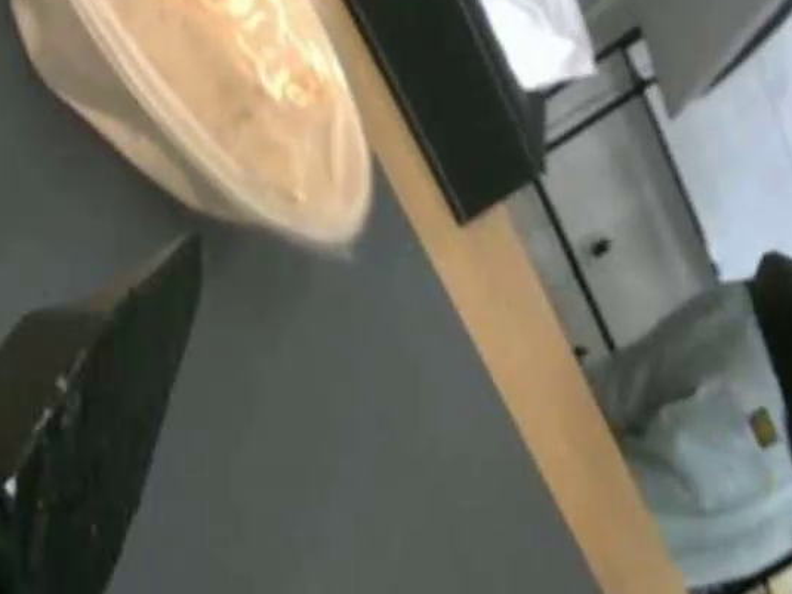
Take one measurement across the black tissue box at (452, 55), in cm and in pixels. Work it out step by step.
Actual size ≈ 9.4 cm
Edge pixels: (388, 85), (494, 36)
Size in the image = √((494 − 388)² + (85 − 36)²) = 117 px
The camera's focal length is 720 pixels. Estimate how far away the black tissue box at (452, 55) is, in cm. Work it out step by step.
Depth = focal length × actual size / size in the image = 720 × 9.4 / 117 = 57.8 cm
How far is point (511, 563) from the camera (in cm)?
54.6
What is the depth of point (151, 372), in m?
0.109
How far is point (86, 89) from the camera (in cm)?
29.3
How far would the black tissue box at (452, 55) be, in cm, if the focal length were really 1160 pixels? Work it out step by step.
Depth = focal length × actual size / size in the image = 1160 × 9.4 / 117 = 93.2 cm
